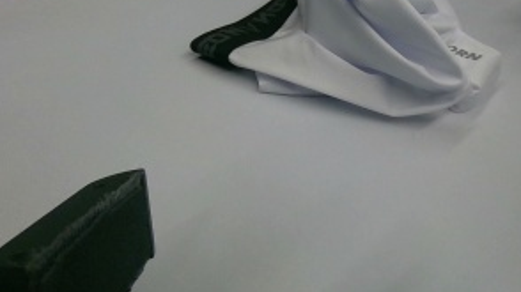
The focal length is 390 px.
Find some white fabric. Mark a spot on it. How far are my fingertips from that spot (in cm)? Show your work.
Where the fingertips would meet: pixel (339, 179), depth ≈ 11.2 cm
White fabric: pixel (371, 46), depth ≈ 23.9 cm
Forward = object depth − fingertip depth = 23.9 − 11.2 = 12.7 cm
Right of the fingertips ≈ 3.2 cm
Down from the fingertips ≈ -7.5 cm
Distance = √(forward² + right² + down²) = √(12.7² + 3.2² + (-7.5)²) = 15.1 cm
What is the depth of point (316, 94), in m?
0.266
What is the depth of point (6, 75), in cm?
24.3
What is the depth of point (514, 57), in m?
0.353
